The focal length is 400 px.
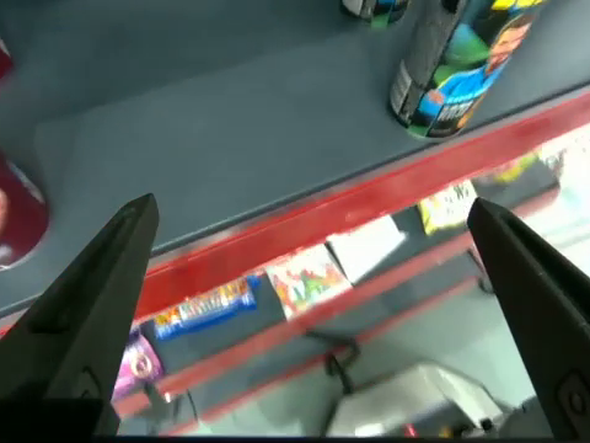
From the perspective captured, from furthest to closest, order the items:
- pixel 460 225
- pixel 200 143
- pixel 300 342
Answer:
pixel 300 342 → pixel 460 225 → pixel 200 143

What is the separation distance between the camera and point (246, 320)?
0.647m

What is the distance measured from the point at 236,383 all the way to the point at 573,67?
2.941ft

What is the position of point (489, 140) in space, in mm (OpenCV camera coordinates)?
(161, -67, 339)

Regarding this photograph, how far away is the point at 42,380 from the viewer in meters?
0.067

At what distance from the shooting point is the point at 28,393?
64mm

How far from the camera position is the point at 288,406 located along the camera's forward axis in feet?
3.350

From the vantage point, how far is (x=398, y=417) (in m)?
0.922

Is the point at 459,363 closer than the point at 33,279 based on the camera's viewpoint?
No

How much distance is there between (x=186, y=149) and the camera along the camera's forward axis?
302mm

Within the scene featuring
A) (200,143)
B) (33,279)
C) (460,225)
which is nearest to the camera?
(33,279)

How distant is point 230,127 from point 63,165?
0.408ft

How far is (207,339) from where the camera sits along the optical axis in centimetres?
62.8

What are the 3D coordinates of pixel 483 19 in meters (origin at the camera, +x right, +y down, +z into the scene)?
(0.108, -0.116, 0.235)

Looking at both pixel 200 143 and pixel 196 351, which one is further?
pixel 196 351

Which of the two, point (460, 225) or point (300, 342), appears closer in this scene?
point (460, 225)

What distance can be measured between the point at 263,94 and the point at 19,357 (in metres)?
0.294

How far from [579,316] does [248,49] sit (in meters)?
0.337

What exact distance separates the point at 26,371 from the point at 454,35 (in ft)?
0.881

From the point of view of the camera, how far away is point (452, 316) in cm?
119.3

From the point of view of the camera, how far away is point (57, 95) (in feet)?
1.047

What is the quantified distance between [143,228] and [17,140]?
25.1 centimetres

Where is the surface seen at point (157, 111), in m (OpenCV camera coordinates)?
(-0.108, -0.087, 0.318)
